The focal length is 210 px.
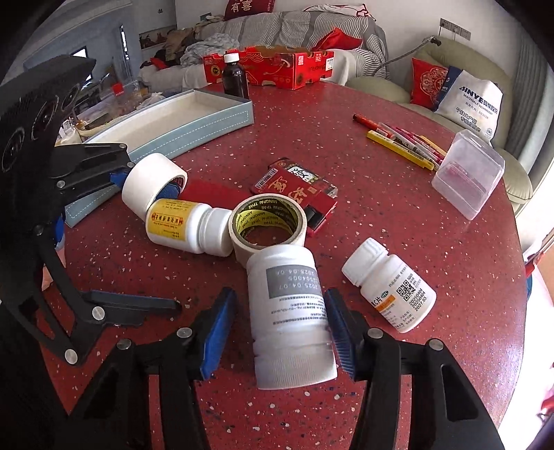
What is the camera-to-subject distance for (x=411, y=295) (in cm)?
9.5

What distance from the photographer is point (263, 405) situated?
9.0 centimetres

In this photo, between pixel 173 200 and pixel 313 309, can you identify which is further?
pixel 173 200

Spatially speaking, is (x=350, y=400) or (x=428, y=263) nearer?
(x=350, y=400)

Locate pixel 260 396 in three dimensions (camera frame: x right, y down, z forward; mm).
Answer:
(-10, 88, 94)

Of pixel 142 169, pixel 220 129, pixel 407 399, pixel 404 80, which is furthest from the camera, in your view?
pixel 404 80

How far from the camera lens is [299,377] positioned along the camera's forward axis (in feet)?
0.24

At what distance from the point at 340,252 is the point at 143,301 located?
0.13 m

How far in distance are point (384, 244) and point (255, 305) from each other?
0.369 ft

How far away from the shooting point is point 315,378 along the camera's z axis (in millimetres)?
72

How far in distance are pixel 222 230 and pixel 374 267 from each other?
9.1cm

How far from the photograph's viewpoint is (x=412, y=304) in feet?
0.31

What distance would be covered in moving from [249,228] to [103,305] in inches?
4.27

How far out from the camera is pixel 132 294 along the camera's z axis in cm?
12.7

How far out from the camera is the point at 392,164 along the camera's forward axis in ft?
0.72

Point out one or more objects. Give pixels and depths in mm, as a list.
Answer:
- long white tray (163, 125): 296 mm
- large white bottle (291, 322): 86 mm
- beige tape roll (268, 222): 155 mm
- red speckled table (398, 215): 172 mm
- small white bottle (391, 287): 101 mm
- white tape roll (149, 183): 128 mm

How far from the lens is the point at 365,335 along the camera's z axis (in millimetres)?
73

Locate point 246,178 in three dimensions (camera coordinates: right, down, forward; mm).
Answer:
(-31, -56, 198)
